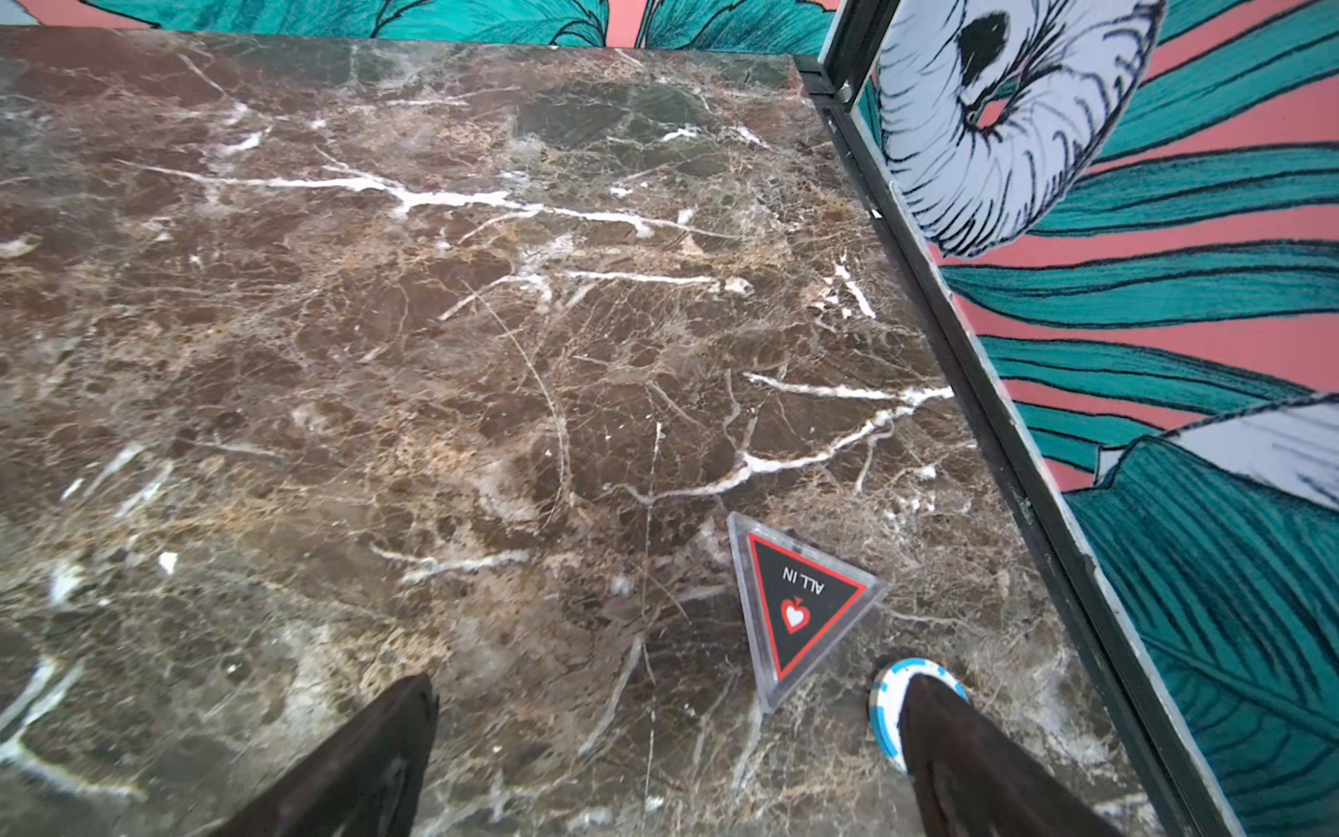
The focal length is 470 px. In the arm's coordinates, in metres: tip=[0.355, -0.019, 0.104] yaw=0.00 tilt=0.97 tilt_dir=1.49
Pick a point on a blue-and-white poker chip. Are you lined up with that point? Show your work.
Blue-and-white poker chip: at (881, 714)
Where the gripper would land if lowered vertically: (629, 707)
Gap right in the picture ≈ 0.096 m
Gap up in the picture ≈ -0.003 m
Picture right, in the arm's axes = (cos(yaw), sin(yaw)) = (cos(0.00), sin(0.00)) = (1.000, 0.000)
Picture up, in the arm's axes = (-sin(yaw), cos(yaw)) = (0.000, 1.000)
Move = gap right * picture right + gap up * picture up = 0.096 * (1.000, 0.000) + (-0.003) * (0.000, 1.000) = (0.096, -0.003) m
Target = tip + move = (0.355, -0.019) + (0.096, -0.003) = (0.451, -0.022) m
Distance to move = sqrt(0.096^2 + (-0.003)^2) = 0.096 m
Lined up (within 0.02 m)? 0.096 >= 0.02, so no
